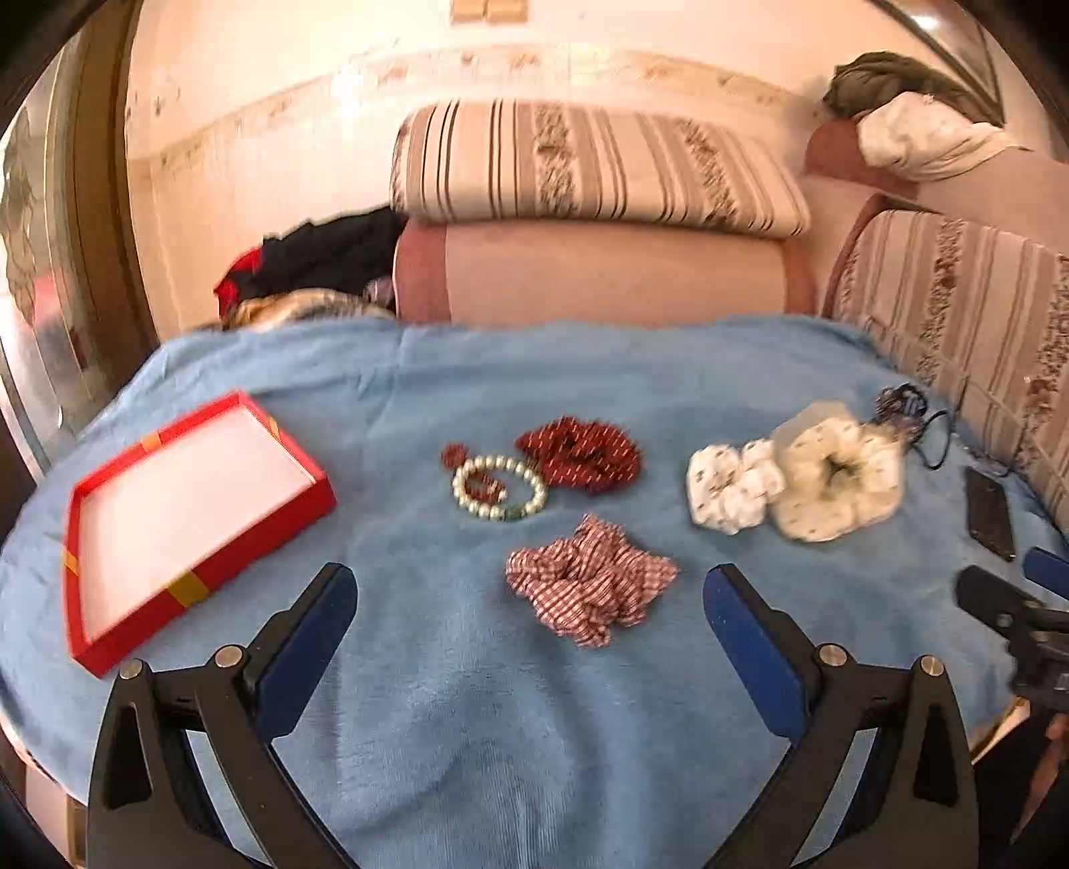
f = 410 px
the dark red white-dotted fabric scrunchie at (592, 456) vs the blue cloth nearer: blue cloth
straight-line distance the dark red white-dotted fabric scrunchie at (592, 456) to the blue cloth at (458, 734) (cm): 21.5
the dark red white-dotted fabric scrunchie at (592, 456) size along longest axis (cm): 10.2
